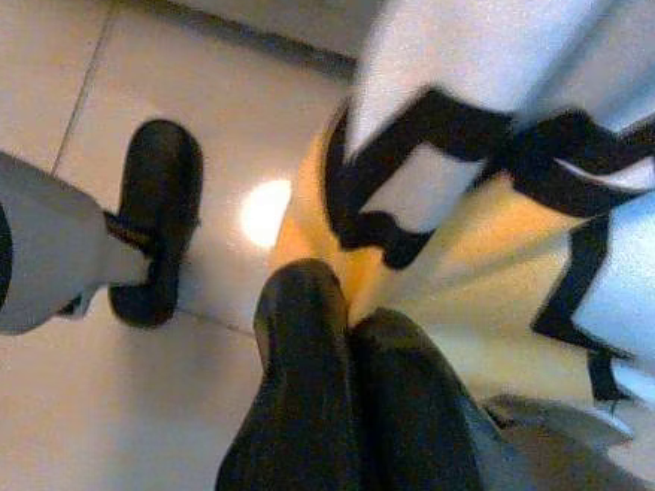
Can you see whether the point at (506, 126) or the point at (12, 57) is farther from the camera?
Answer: point at (12, 57)
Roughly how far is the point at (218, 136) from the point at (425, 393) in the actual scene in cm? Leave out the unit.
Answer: 55.5
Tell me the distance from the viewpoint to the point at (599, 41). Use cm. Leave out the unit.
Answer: 7.3
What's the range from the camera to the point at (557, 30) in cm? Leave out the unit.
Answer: 6.7
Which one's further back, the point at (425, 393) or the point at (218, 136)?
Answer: point at (218, 136)
